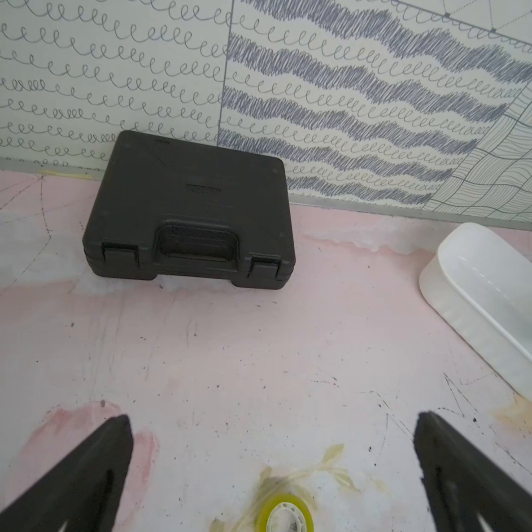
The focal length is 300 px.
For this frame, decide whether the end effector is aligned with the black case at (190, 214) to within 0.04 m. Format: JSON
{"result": false}
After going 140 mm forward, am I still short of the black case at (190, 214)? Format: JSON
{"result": true}
